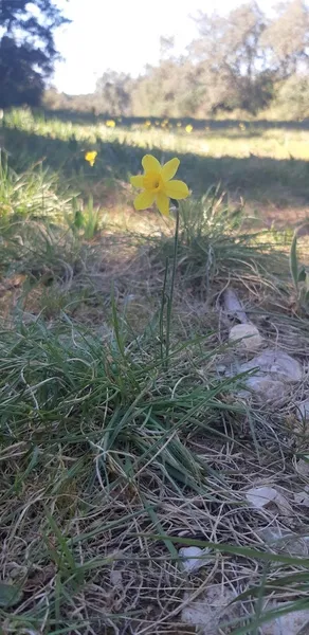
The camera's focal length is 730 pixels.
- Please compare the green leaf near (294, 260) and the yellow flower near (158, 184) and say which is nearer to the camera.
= yellow flower
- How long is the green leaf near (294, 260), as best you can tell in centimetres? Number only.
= 5.5
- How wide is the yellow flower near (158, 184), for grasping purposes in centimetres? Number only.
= 3.7
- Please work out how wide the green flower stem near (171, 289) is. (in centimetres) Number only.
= 0.2
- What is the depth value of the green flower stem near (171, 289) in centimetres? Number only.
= 50.6
